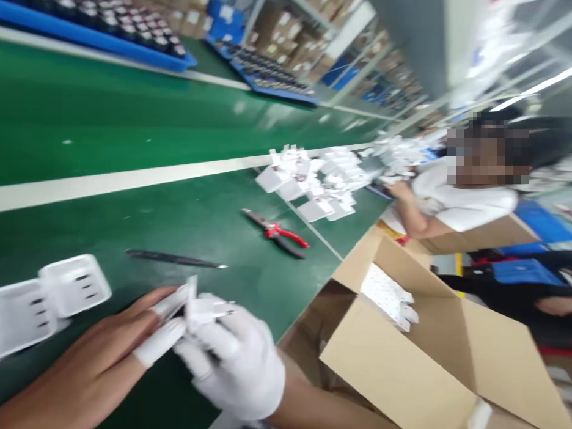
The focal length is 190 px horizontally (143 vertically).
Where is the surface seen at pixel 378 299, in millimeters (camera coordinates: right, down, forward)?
(381, 478, 893)

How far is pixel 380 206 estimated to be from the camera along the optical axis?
753 mm

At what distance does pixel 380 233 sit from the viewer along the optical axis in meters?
0.821

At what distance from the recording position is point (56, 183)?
0.203m

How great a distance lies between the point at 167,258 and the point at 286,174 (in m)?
0.321

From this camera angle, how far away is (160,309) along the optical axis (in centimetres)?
16.2

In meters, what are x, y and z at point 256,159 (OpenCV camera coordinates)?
(-0.075, -0.180, 0.467)

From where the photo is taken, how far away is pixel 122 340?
128mm

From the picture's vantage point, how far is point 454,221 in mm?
805

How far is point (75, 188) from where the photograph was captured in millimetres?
207

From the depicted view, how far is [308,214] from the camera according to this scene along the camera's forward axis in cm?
47.1

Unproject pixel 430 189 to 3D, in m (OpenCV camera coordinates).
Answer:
(0.570, -0.133, 0.877)

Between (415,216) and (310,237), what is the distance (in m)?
0.622

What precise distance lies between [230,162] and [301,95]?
0.870m

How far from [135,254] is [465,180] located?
0.992 meters

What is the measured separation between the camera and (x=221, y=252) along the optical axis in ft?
0.941
